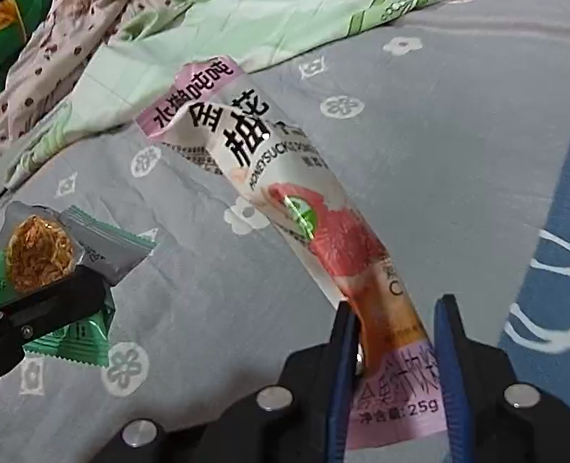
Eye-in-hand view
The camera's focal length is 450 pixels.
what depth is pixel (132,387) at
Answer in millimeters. 293 mm
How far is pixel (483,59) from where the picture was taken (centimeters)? 39.8 cm
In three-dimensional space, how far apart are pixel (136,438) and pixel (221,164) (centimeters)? 8.1 cm
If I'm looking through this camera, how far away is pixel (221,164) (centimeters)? 12.9 cm
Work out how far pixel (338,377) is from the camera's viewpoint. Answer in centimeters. 8.8 cm
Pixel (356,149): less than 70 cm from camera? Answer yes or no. yes
